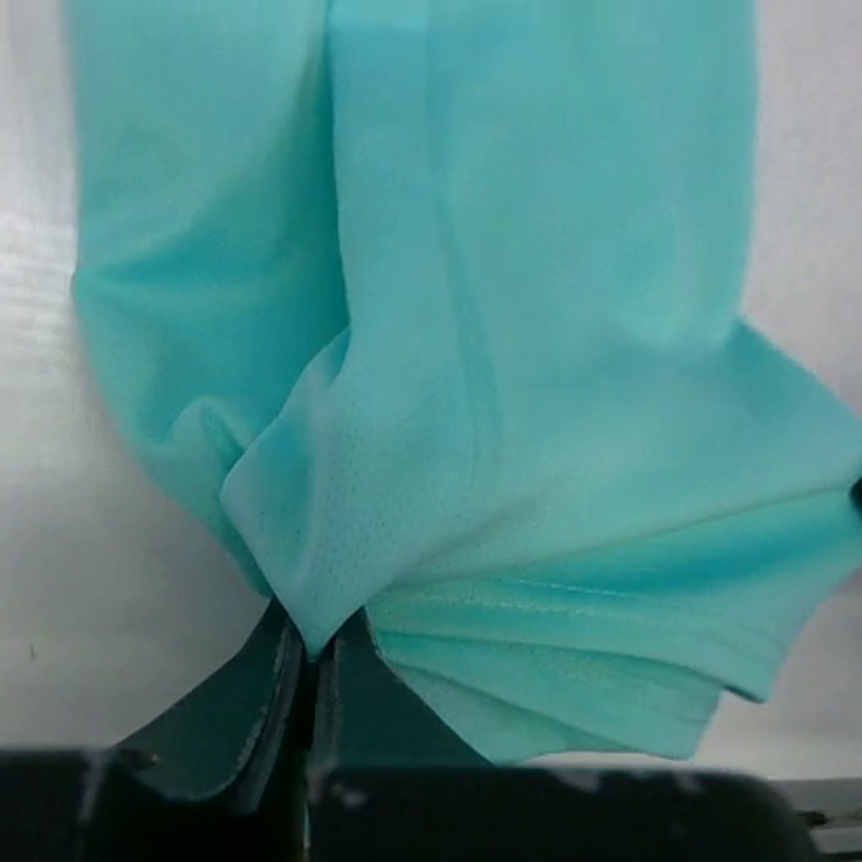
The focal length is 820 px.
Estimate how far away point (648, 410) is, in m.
0.209
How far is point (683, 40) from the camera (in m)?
0.248
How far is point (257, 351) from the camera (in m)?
0.204
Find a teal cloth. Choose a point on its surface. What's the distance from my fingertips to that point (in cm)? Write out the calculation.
Where the fingertips would meet: pixel (327, 605), depth ≈ 14.9 cm
Teal cloth: pixel (416, 249), depth ≈ 19.5 cm
Forward = object depth − fingertip depth = 19.5 − 14.9 = 4.6 cm
Right of the fingertips ≈ 2.0 cm
Down from the fingertips ≈ -7.9 cm
Total distance = √(forward² + right² + down²) = √(4.6² + 2.0² + (-7.9)²) = 9.4 cm
